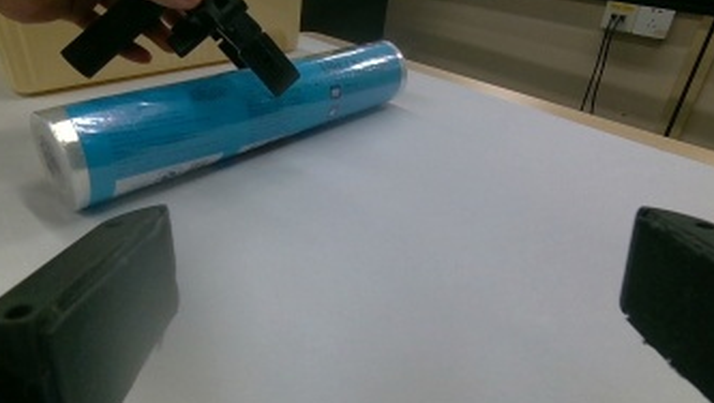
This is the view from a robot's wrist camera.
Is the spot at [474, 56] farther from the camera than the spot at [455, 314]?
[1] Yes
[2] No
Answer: 1
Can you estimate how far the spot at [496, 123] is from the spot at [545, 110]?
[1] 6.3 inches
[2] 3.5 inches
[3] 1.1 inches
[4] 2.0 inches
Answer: 2
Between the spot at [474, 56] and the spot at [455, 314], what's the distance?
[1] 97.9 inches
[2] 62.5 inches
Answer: 2
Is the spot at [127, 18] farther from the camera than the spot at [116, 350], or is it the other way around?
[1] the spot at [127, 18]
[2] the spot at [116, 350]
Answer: 1
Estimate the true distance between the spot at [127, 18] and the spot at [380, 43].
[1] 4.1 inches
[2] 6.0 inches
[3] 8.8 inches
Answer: 3
